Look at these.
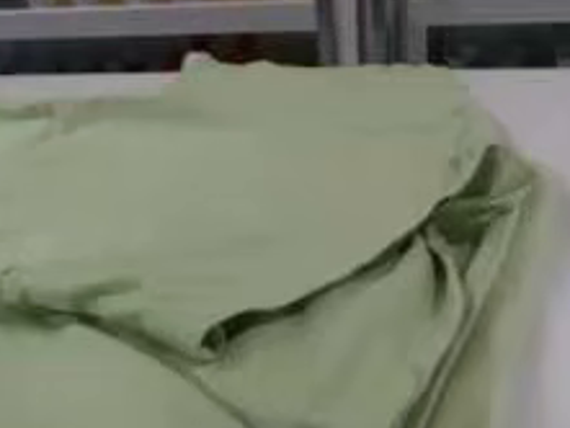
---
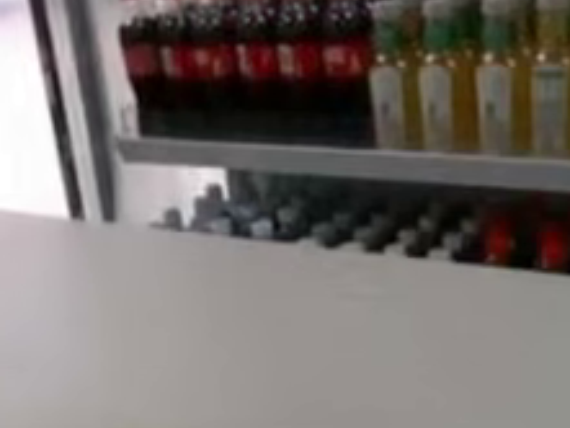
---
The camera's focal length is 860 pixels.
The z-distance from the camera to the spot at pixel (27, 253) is 68.9 centimetres.
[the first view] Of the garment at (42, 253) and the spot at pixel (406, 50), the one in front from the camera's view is the garment at (42, 253).
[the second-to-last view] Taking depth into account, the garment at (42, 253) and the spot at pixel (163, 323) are 9.6 centimetres apart.
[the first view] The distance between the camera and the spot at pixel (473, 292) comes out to 31.4 centimetres.
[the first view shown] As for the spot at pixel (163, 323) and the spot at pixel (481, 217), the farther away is the spot at pixel (481, 217).
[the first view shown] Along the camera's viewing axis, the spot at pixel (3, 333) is 33.3 centimetres out.
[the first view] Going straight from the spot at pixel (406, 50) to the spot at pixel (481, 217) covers 74.4 centimetres.
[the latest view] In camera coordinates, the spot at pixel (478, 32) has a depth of 111.4 centimetres.
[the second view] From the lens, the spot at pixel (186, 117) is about 133.4 centimetres away.
